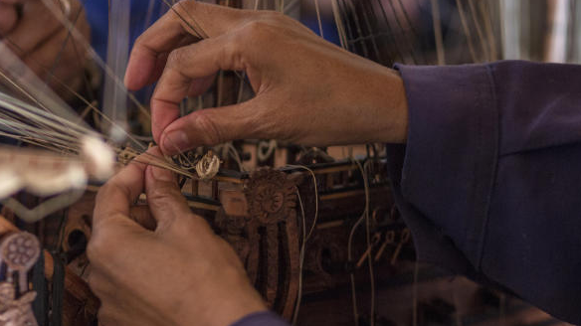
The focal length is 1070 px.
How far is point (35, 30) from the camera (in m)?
0.683
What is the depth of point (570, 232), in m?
0.512
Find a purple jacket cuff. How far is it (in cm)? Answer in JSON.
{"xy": [448, 162], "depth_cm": 51.6}
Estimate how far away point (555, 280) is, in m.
0.515
